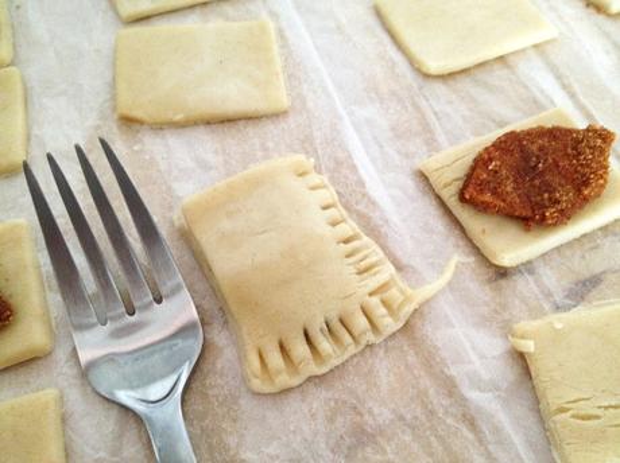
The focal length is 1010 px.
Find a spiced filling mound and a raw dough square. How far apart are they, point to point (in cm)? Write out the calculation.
Spiced filling mound: pixel (539, 174), depth ≈ 24.1 cm
Raw dough square: pixel (295, 272), depth ≈ 22.8 cm
Offset across the image ≈ 6.2 cm
Depth offset = 24.1 - 22.8 = 1.3 cm
Straight-line distance = √(offset across the image² + depth offset²) = √(6.2² + 1.3²) = 6.3 cm
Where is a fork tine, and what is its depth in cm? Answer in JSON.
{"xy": [89, 248], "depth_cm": 22.9}
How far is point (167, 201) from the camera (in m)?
0.25
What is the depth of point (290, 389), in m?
0.23
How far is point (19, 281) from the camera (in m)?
0.24
